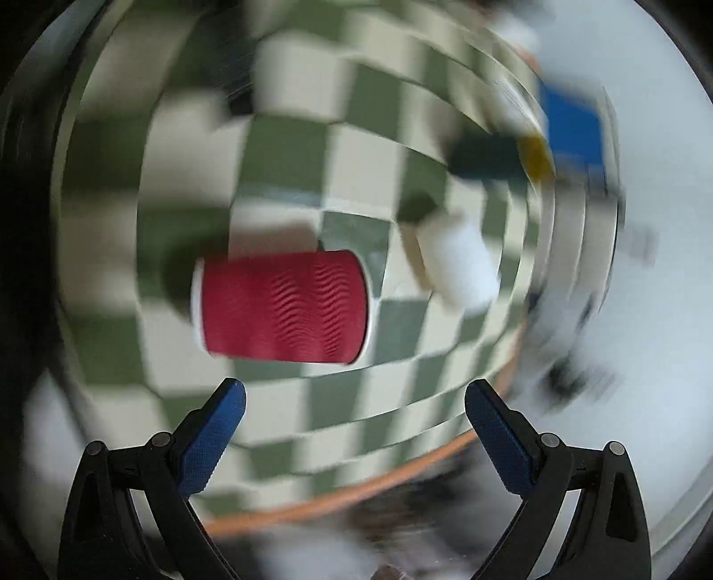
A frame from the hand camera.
Of the red cup near (282, 306) and the point at (510, 171), the shallower in depth is the red cup near (282, 306).
In this image, the depth of the point at (359, 422) is roughly 0.338 metres.
Looking through the camera, the point at (182, 373) is about 0.200 metres away.
The scene depth at the point at (340, 88) is 0.178 metres.
Relative to the camera, the point at (390, 319) sits at a depth of 0.295 metres.
The picture puts the point at (329, 416) at a depth of 0.307 metres.
